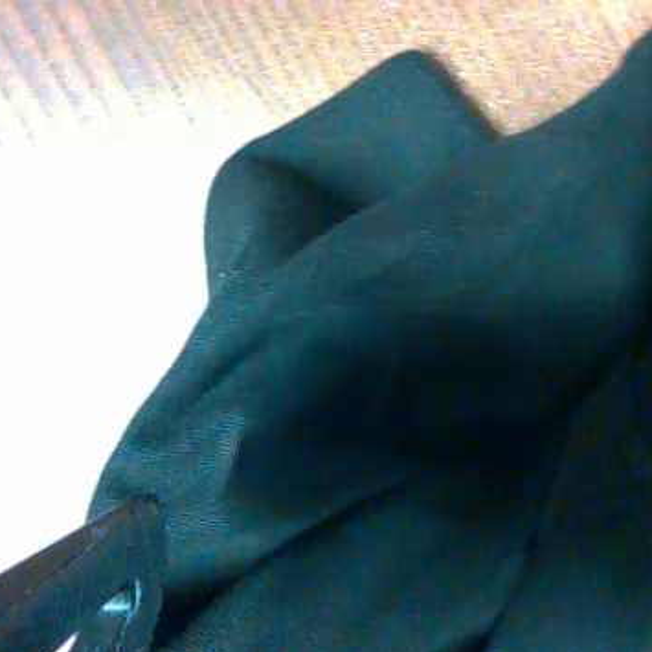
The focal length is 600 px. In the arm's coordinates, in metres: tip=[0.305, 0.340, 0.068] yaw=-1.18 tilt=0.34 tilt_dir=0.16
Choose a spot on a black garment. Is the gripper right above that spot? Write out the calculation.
Black garment: pixel (439, 414)
Going straight down, the gripper lands at: (399, 451)
Offset right in the image ~ 0.010 m
Offset up in the image ~ 0.008 m
Image right, in the arm's axes = (cos(yaw), sin(yaw)) = (cos(-1.18), sin(-1.18)) = (0.381, -0.925)
Image up, in the arm's axes = (-sin(yaw), cos(yaw)) = (0.925, 0.381)
Move = offset right * image right + offset up * image up = 0.010 * (0.381, -0.925) + 0.008 * (0.925, 0.381) = (0.011, -0.006) m
Target = tip + move = (0.305, 0.340) + (0.011, -0.006) = (0.316, 0.334) m
Length of the move = sqrt(0.011**2 + (-0.006)**2) = 0.013 m
Lined up (within 0.02 m)? 0.013 < 0.02, so yes
